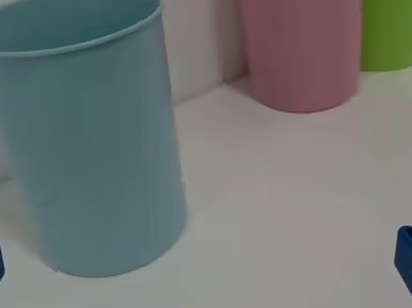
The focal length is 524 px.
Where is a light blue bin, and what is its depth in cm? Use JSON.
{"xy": [84, 130], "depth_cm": 39.5}
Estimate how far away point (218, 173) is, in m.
0.591
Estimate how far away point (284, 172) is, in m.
0.580
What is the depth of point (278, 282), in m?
0.442
